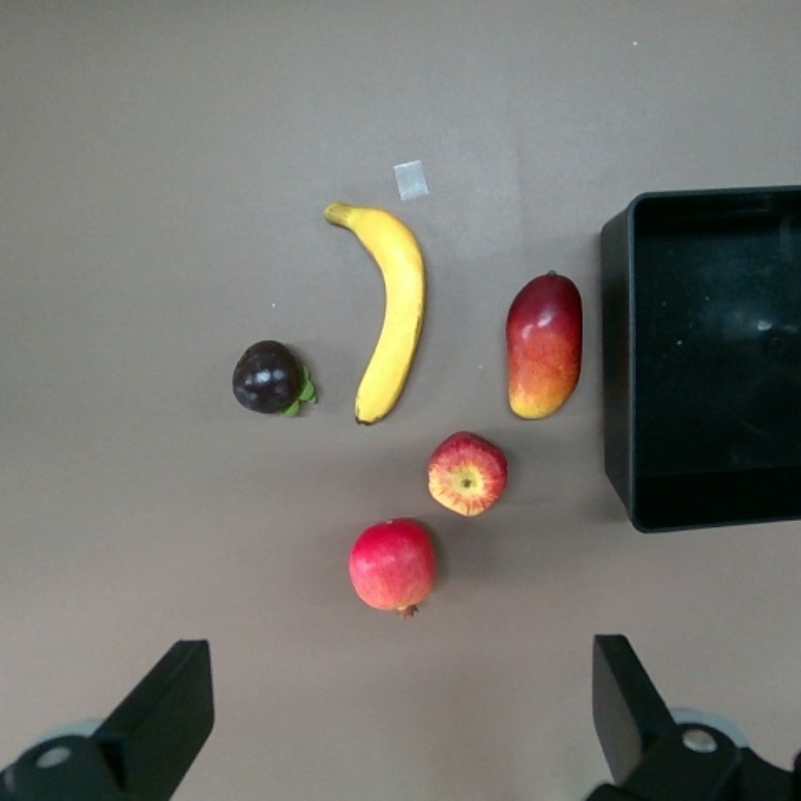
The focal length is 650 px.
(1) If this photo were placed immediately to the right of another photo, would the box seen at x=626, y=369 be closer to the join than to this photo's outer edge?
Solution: no
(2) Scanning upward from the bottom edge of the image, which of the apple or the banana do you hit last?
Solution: the banana
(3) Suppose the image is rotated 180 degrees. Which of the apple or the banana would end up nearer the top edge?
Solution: the apple
